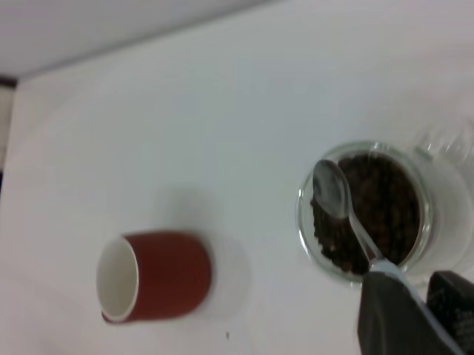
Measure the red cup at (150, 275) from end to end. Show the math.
Actual size ≈ 11.1 cm
Edges: (96, 280), (210, 271)
Size in pixels = √((210 − 96)² + (280 − 271)²) = 114 px
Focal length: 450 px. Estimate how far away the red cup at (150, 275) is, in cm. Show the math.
Distance = focal length × actual size ÷ size in pixels = 450 × 11.1 ÷ 114 = 43.8 cm
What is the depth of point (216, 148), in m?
0.473
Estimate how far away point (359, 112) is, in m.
0.358
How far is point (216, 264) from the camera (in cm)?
45.5
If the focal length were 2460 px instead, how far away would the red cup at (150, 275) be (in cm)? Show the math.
Distance = focal length × actual size ÷ size in pixels = 2460 × 11.1 ÷ 114 = 239.5 cm
